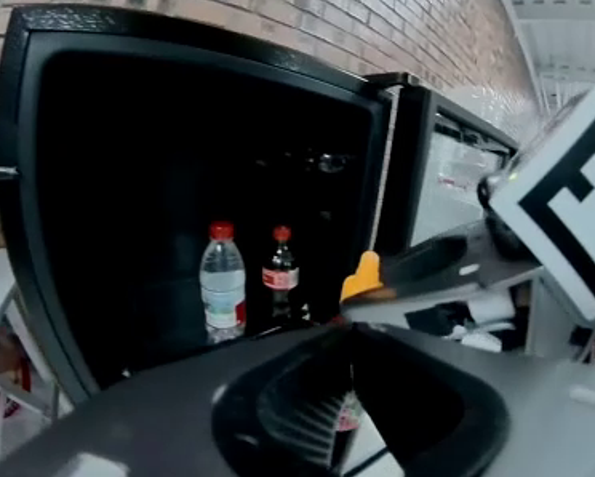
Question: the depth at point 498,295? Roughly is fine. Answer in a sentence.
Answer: Seen from the camera, point 498,295 lies at a depth of 8 cm.

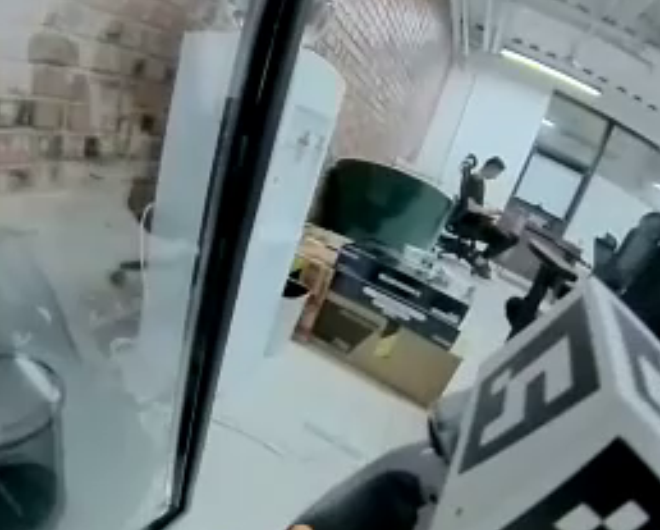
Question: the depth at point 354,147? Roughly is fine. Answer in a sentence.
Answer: Seen from the camera, point 354,147 lies at a depth of 242 cm.

